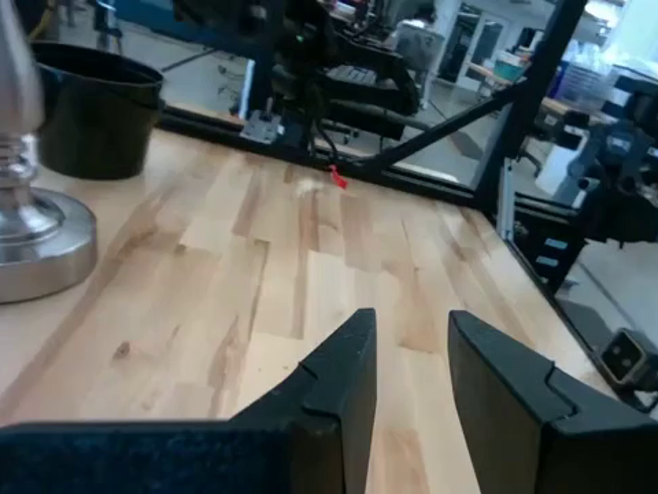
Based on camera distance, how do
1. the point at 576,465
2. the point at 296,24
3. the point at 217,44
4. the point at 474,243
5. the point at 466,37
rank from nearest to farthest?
1. the point at 576,465
2. the point at 296,24
3. the point at 474,243
4. the point at 217,44
5. the point at 466,37

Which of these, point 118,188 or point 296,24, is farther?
point 296,24

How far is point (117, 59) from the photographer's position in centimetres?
58.4

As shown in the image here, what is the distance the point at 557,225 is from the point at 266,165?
596 mm

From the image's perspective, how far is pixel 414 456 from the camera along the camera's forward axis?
29.4 centimetres

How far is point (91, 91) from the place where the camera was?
471 millimetres

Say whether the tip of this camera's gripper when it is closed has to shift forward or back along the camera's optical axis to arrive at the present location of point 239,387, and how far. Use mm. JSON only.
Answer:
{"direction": "forward", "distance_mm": 206}

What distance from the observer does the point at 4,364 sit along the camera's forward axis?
290 mm

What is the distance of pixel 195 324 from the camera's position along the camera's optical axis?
356 mm

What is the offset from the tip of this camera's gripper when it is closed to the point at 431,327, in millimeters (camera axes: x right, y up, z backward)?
(79, -59, -320)

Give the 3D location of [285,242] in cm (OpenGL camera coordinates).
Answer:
(-4.6, 0.5, -50.0)

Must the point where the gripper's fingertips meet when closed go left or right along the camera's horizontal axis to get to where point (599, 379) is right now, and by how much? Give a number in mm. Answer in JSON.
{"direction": "right", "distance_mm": 260}

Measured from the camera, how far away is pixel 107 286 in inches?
14.61

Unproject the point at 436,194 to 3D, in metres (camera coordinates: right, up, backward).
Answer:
(0.205, 0.100, -0.828)

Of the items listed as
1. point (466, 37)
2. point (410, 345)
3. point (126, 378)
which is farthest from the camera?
point (466, 37)

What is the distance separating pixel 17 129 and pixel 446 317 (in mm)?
386

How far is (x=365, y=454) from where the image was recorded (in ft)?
0.274

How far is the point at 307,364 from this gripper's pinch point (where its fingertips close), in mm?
39

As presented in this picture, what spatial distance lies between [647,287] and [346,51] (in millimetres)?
3102

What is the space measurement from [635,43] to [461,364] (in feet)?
13.079

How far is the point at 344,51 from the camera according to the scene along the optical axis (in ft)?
2.321

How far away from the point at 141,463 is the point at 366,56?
77.4 cm

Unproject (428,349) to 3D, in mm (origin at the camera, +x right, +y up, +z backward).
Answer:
(91, -93, -397)

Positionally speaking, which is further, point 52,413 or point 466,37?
point 466,37

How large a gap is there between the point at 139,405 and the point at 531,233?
818 mm

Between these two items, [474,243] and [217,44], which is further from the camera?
[217,44]

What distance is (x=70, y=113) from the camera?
0.479 metres
